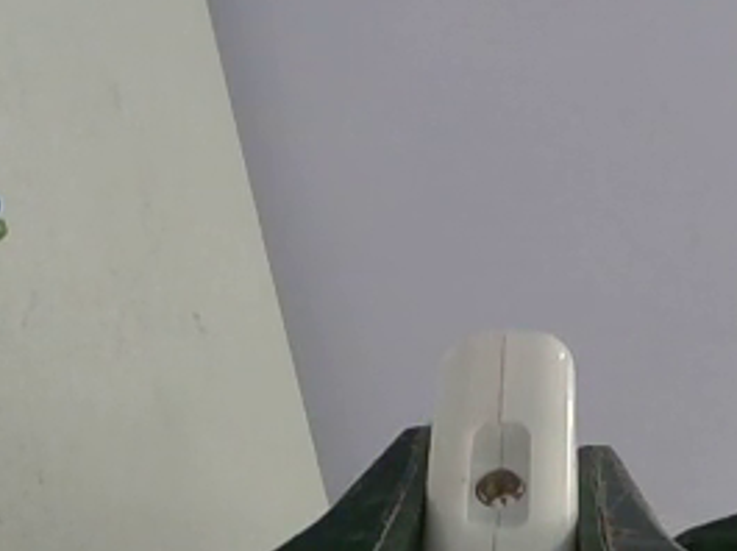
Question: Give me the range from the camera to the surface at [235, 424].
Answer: approximately 702 mm

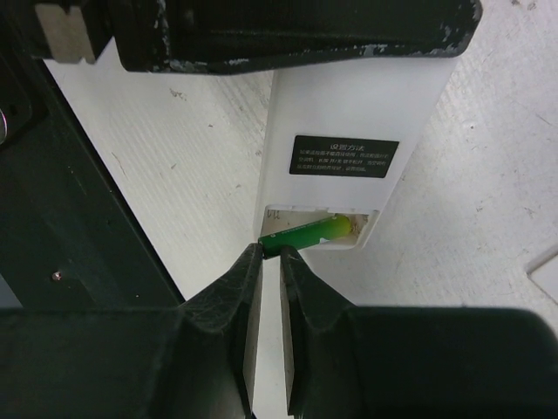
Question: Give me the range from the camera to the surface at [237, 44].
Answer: approximately 75 mm

